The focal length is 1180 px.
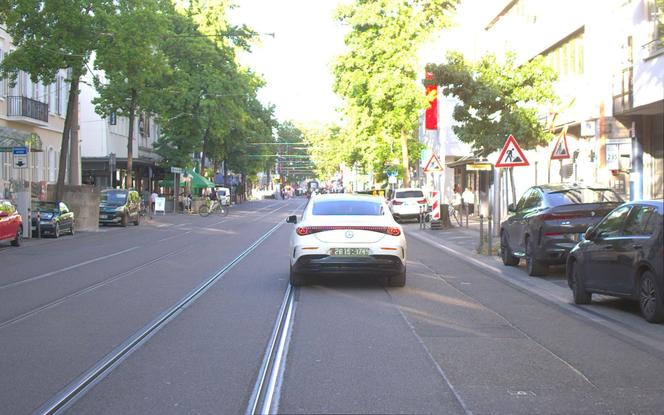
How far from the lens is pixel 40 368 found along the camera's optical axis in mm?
9944

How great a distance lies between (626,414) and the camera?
8.18 m

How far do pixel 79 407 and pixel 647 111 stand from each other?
29.0 metres

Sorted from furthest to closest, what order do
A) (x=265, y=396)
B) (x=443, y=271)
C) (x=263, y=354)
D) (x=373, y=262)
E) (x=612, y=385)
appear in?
(x=443, y=271)
(x=373, y=262)
(x=263, y=354)
(x=612, y=385)
(x=265, y=396)

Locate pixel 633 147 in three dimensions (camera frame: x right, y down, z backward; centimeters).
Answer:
(917, -169, -3576)

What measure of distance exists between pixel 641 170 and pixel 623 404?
2837 centimetres

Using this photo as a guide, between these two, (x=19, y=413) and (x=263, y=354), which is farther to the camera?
(x=263, y=354)

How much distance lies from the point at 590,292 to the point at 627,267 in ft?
5.13

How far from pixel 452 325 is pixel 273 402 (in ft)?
17.1

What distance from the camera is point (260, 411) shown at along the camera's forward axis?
8193 mm

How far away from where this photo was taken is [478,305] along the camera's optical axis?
1566cm

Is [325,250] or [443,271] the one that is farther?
[443,271]

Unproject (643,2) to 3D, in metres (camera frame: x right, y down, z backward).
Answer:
(8.98, -5.73, -33.99)

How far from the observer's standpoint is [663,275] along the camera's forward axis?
544 inches

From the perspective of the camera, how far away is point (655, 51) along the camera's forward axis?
31.1 meters

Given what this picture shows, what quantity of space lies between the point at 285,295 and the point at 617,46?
72.5 ft

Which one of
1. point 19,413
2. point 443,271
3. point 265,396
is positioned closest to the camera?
point 19,413

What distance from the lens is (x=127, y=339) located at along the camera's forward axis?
39.1ft

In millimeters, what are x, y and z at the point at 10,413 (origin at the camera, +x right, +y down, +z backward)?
(-2145, 1403, -7949)

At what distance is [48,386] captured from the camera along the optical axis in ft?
29.8

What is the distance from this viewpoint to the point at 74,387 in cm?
912

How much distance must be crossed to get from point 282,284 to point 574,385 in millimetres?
10059

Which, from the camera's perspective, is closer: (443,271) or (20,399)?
(20,399)
